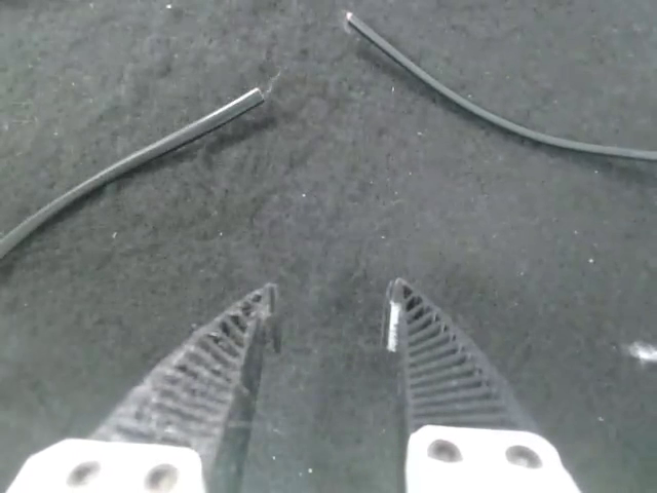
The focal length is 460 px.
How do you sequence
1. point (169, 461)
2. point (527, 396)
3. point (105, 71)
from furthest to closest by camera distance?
point (105, 71), point (527, 396), point (169, 461)

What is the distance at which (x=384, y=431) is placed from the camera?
5.81 inches

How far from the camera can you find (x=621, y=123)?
156 mm

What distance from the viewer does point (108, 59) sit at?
0.167 meters

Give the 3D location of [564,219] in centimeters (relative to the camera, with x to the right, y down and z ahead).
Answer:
(7.9, -0.6, 15.3)

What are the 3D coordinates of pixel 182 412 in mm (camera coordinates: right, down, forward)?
(-26, 32, 86)

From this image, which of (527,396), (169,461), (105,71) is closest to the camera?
(169,461)

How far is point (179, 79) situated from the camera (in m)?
0.165

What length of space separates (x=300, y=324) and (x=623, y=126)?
0.413 ft

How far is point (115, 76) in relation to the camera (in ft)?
0.545

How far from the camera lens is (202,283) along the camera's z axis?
0.512 feet

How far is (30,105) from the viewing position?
16.6cm

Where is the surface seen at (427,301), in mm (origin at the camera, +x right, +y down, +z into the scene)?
(27, 16, 119)

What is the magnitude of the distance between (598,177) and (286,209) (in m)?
0.103

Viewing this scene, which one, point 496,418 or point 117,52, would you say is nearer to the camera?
point 496,418

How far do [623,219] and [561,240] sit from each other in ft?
0.071

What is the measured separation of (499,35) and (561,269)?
0.270ft

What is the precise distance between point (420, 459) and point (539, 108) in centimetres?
12.8

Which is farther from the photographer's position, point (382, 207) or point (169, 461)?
point (382, 207)

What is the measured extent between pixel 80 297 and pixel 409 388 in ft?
0.388

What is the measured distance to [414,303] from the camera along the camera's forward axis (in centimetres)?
12.0

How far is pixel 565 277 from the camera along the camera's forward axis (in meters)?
0.151
